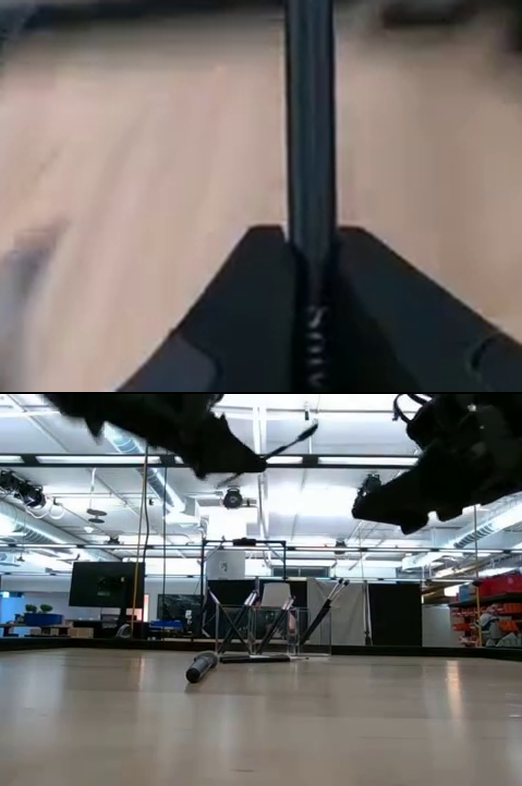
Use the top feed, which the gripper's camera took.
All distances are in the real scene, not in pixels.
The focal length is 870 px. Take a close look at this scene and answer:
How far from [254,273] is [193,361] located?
0.02 metres

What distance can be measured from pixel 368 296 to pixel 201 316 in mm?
17

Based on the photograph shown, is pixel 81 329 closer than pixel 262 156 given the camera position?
Yes

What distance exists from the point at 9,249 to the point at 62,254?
1.33 inches

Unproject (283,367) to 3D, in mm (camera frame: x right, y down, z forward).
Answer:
(2, 14, 72)

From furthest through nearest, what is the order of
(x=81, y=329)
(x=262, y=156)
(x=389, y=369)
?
(x=262, y=156)
(x=81, y=329)
(x=389, y=369)

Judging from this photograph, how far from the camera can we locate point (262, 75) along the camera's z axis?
0.55 metres

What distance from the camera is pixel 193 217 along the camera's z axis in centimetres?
46.8

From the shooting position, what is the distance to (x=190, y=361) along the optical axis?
0.07 meters

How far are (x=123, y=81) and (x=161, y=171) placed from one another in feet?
0.33

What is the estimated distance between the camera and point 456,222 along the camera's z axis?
43.4 cm

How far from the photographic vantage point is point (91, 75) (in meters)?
0.58

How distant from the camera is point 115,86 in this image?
0.57 m

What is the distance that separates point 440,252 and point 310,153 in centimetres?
33.1

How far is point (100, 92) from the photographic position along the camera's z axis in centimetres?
56.7

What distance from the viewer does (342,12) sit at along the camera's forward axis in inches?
22.70

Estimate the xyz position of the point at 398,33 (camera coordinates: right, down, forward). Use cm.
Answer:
(8.8, -10.6, 55.6)

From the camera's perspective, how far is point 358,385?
86 millimetres

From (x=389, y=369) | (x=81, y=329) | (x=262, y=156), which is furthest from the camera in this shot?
(x=262, y=156)

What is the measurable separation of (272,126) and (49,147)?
0.14m

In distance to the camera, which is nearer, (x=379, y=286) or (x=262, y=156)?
(x=379, y=286)

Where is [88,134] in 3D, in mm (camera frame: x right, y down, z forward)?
(-108, -39, 536)
